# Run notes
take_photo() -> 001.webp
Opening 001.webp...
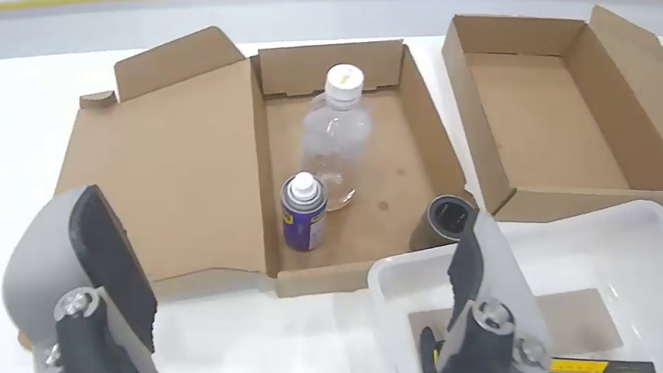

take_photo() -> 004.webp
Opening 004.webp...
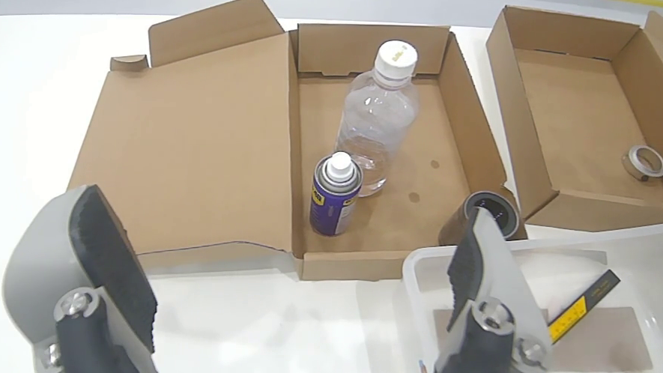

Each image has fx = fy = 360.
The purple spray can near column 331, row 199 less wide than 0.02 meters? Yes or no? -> no
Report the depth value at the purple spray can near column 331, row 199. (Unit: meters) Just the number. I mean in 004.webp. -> 0.325
